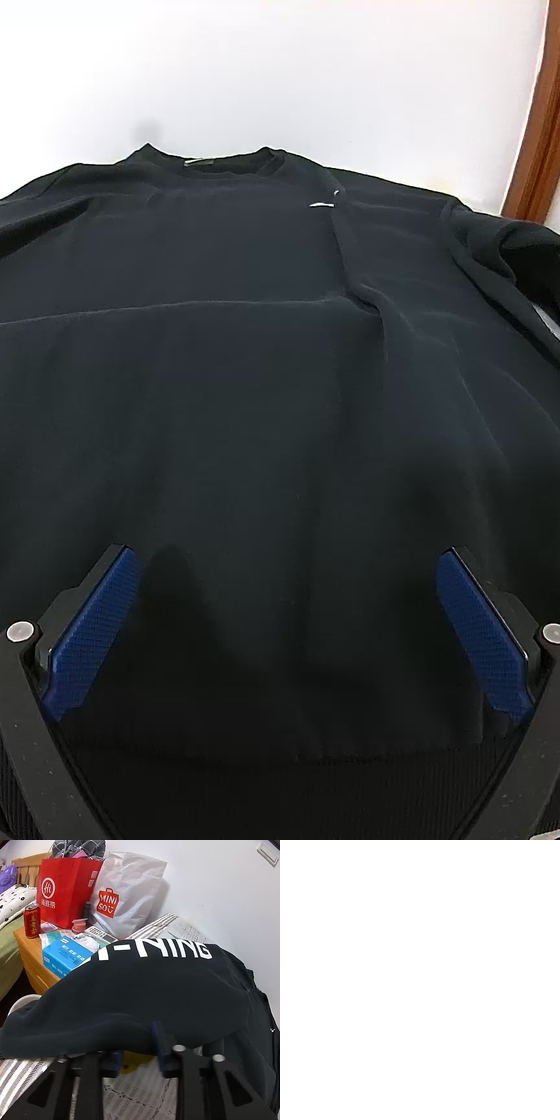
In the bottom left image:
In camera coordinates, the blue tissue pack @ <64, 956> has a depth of 27.1 cm.
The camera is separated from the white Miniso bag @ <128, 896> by 35.8 cm.
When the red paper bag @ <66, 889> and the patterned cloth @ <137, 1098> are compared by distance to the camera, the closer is the patterned cloth.
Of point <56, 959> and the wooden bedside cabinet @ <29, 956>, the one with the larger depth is the wooden bedside cabinet @ <29, 956>.
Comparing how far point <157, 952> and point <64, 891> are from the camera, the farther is point <64, 891>.
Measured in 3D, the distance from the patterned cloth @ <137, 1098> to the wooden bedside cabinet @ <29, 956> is 45.5 cm.
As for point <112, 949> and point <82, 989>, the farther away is point <112, 949>.
